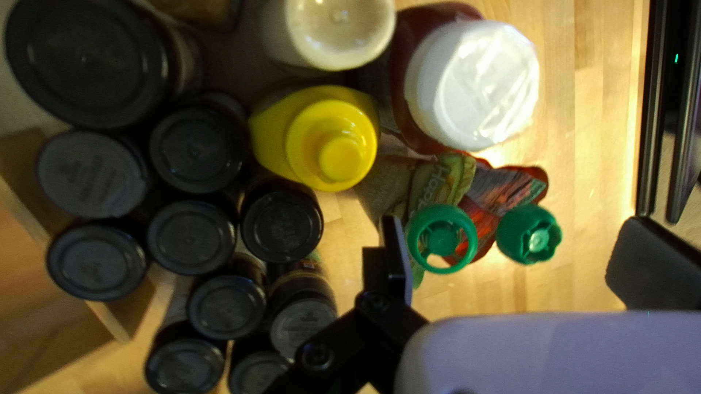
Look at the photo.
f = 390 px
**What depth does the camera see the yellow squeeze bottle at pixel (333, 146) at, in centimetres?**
15

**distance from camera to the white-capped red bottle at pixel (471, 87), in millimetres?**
157

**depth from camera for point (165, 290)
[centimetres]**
32

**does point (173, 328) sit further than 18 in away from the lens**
No

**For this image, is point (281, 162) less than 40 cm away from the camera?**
Yes

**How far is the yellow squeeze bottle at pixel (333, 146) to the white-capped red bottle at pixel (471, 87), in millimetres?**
62

